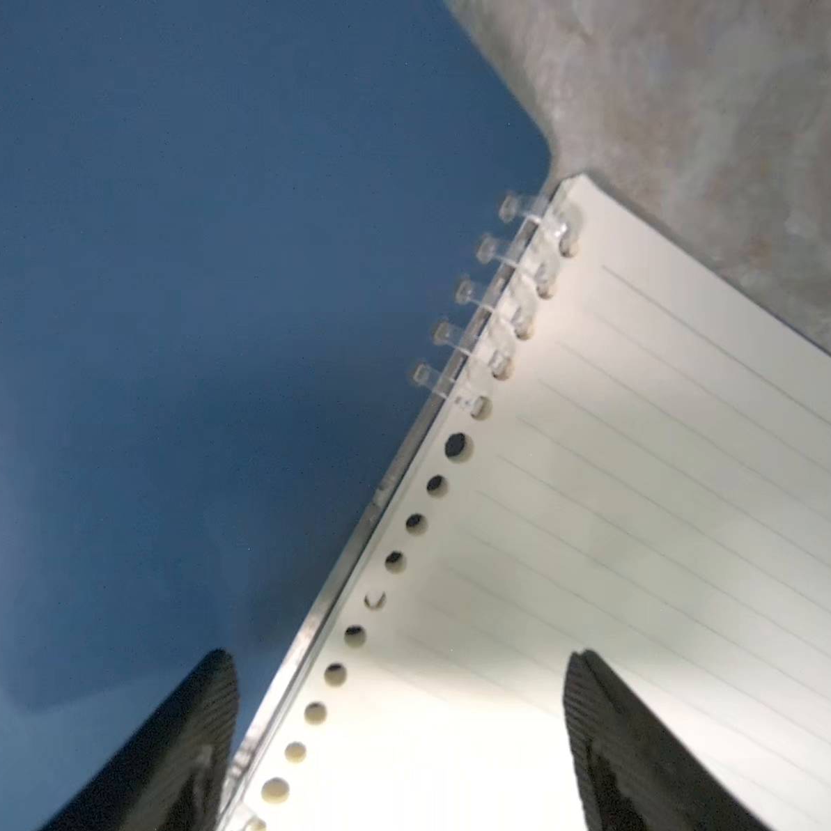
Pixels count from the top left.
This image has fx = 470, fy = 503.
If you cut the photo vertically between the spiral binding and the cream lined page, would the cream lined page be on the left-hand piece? no
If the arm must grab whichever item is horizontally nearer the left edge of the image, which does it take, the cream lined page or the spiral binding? the spiral binding
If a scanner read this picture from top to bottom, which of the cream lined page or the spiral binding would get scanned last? the cream lined page
